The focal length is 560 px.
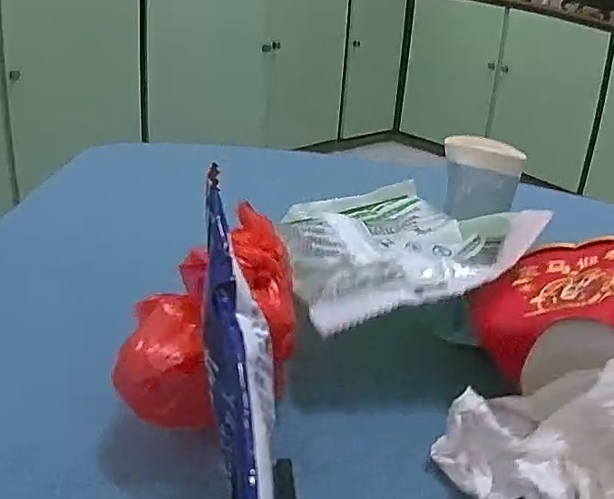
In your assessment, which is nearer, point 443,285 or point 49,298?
point 443,285

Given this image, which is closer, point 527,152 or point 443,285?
point 443,285

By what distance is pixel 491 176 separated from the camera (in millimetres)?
316

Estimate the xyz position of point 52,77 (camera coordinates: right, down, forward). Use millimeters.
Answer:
(-673, -492, 1358)

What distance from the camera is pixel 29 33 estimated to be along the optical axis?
125.7cm

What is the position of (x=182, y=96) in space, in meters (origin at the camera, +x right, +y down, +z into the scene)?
(-0.383, -0.495, 1.703)

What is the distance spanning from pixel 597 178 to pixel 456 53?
811mm

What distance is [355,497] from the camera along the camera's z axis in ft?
0.59

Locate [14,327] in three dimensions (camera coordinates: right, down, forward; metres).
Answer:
(-0.147, 0.035, 0.252)

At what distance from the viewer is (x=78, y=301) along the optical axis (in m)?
0.28

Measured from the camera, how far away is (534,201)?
1.605 feet

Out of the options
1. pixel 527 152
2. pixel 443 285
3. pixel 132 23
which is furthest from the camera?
pixel 527 152

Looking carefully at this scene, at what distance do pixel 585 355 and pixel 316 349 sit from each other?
12.5 centimetres

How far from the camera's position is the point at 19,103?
131.2 cm

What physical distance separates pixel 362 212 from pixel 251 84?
65.13 inches

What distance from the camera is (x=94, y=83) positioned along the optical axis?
1.46 m

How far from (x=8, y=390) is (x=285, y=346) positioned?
12.2 centimetres

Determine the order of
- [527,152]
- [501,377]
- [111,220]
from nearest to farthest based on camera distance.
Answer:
[501,377], [111,220], [527,152]

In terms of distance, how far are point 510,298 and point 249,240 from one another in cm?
10.8

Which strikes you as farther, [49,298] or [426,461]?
[49,298]

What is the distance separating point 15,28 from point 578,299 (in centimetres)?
146.1

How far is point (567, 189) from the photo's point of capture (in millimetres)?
2156

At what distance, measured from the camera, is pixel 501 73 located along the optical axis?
221.7 centimetres
